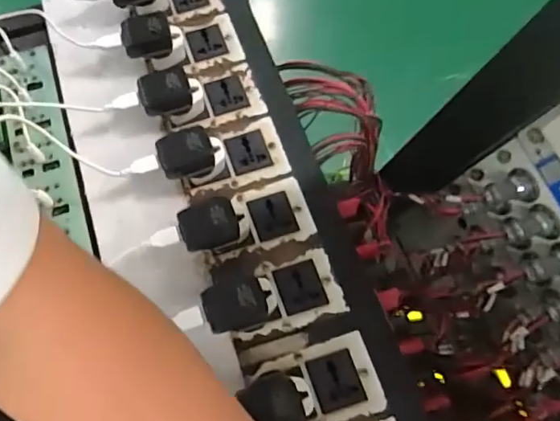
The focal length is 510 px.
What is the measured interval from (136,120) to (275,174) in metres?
0.151

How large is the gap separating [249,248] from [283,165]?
9.2 cm

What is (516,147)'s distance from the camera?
48.5 centimetres

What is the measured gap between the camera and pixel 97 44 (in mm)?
490

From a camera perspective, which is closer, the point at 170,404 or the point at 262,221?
the point at 170,404

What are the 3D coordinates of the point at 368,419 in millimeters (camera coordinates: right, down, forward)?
(67, 169, 464)

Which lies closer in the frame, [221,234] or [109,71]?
[221,234]

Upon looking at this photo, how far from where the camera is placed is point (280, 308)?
1.561ft

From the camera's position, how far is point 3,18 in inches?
20.09

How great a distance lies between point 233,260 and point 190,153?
0.110m

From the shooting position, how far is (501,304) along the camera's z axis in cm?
56.9

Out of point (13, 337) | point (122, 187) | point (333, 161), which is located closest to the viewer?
point (13, 337)

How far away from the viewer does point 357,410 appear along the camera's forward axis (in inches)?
18.19

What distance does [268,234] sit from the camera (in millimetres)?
496

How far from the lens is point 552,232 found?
0.479 m

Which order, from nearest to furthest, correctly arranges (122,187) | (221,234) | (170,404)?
(170,404), (221,234), (122,187)

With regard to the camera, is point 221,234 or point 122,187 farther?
point 122,187

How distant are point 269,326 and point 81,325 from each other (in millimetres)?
273

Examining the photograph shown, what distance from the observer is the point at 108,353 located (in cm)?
22.4

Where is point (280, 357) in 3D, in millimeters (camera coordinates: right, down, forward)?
(-4, 125, 469)

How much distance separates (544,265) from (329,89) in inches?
10.91

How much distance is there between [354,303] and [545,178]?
0.609 feet

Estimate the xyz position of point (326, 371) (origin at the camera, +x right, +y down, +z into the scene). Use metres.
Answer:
(0.034, 0.134, 0.468)
